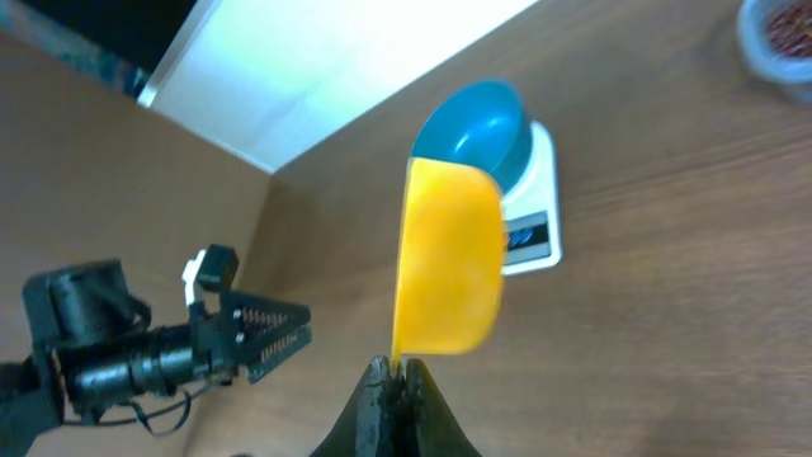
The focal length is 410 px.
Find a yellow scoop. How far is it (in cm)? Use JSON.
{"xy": [452, 230], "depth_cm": 9.6}
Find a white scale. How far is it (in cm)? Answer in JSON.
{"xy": [530, 198], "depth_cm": 48.9}
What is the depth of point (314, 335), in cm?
73.4
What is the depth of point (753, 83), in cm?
39.0
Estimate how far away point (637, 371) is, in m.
0.357
